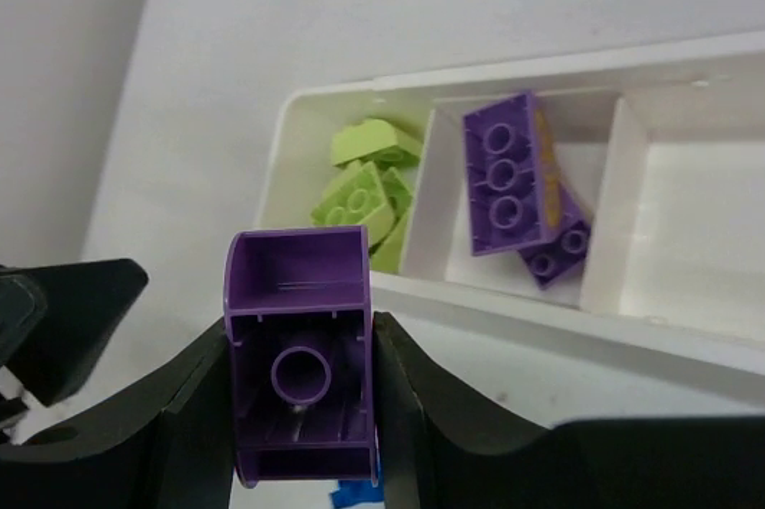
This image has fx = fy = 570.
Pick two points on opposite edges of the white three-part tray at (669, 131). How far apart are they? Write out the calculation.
True size: about 12.5 cm
Edge pixels: (521, 61), (521, 341)
Size in the image = 341 - 61 = 280 px
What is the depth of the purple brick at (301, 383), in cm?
13.2
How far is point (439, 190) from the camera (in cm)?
28.0
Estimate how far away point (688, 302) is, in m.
0.216
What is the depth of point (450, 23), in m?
0.326
